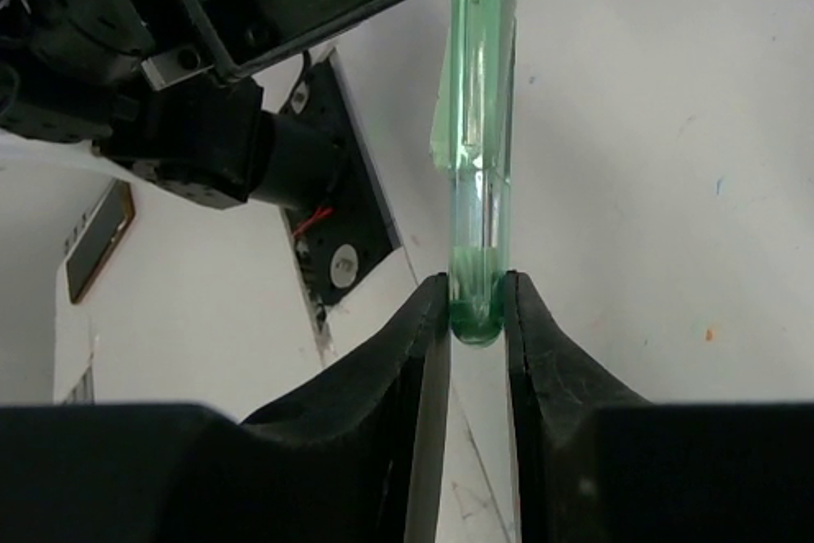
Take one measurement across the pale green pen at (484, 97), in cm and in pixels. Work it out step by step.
Actual span: about 1.6 cm
Endpoints: (438, 96), (510, 99)
Apparent span = sqrt((510 - 438)^2 + (99 - 96)^2) = 72 px
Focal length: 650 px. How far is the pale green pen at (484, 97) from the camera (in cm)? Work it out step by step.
Depth = focal length * actual span / apparent span = 650 * 1.6 / 72 = 14.4 cm
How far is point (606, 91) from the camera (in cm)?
33.4
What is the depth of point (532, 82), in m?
0.371
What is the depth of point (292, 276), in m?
0.494
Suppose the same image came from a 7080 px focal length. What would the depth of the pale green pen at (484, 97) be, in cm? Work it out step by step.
Depth = focal length * actual span / apparent span = 7080 * 1.6 / 72 = 157.3 cm
